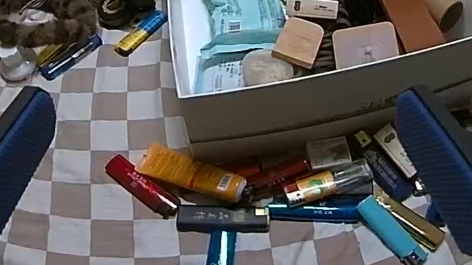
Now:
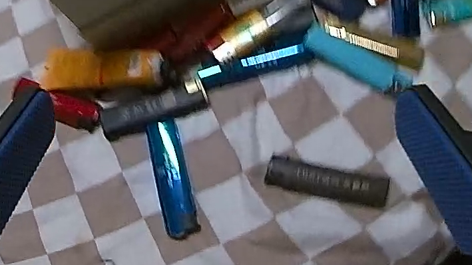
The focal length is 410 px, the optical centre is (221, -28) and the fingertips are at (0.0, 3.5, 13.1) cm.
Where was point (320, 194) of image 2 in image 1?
out of view
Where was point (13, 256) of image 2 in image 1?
out of view
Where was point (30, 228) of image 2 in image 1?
out of view
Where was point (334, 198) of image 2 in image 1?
out of view
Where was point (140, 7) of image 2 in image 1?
[242, 141]
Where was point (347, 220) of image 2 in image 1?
out of view
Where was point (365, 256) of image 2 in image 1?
out of view
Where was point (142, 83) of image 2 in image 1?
[224, 198]
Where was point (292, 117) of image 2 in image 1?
[328, 258]
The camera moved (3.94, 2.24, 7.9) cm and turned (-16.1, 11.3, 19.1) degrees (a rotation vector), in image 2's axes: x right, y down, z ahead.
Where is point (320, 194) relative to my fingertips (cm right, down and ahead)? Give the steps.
Match in image 1: out of view, so can't triangulate
Estimated depth ~ 22.4 cm
Right of the camera ~ 6.2 cm
Down from the camera ~ 13.9 cm
Offset = (right, down, depth) - fingertips = (6.2, 13.9, 22.4) - (0.0, 3.5, 13.1) = (6.2, 10.4, 9.3) cm
Would closing now pinch that exact spot? no
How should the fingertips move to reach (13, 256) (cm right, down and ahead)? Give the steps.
Match in image 1: out of view, so can't triangulate
Estimated depth ~ 21.3 cm
Right of the camera ~ -15.0 cm
Down from the camera ~ 20.4 cm
Offset = (right, down, depth) - fingertips = (-15.0, 20.4, 21.3) - (0.0, 3.5, 13.1) = (-15.0, 16.9, 8.2) cm
Would closing now pinch that exact spot? no
